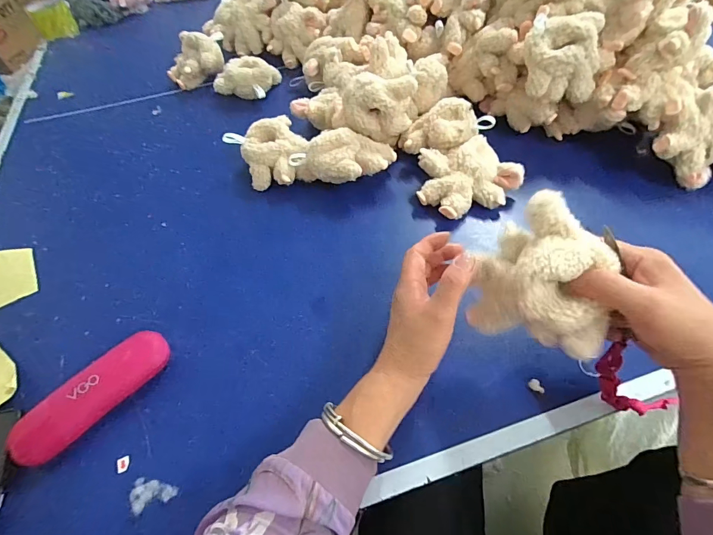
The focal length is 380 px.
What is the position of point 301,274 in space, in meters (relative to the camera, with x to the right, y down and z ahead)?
(-0.070, 0.009, 0.474)

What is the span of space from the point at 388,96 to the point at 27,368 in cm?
53.2

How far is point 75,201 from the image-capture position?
22.85 inches

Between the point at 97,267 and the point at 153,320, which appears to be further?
the point at 97,267

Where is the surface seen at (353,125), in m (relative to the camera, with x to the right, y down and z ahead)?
(-0.004, -0.201, 0.533)

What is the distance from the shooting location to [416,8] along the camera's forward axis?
597 mm

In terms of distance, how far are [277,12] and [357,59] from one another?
0.219m

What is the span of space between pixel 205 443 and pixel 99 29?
107.7 centimetres

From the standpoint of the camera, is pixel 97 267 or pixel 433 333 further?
pixel 97 267

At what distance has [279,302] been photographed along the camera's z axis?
1.477ft

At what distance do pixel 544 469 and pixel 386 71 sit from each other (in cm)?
78.3

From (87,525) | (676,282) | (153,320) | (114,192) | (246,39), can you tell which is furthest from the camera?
(246,39)

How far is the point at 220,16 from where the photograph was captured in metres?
0.771

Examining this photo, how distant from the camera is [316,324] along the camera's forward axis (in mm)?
428

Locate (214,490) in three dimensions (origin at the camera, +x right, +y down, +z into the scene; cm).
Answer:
(-12.6, 19.7, 33.3)

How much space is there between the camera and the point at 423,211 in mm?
504

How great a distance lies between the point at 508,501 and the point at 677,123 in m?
0.733

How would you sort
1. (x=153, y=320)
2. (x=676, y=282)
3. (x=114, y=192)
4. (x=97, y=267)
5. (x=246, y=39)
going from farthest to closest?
(x=246, y=39), (x=114, y=192), (x=97, y=267), (x=153, y=320), (x=676, y=282)

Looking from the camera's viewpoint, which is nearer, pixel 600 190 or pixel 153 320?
pixel 153 320

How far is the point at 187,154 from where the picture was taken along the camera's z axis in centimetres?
62.2

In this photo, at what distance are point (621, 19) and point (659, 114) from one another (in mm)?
127

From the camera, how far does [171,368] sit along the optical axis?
15.68 inches

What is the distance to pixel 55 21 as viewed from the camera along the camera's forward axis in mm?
879
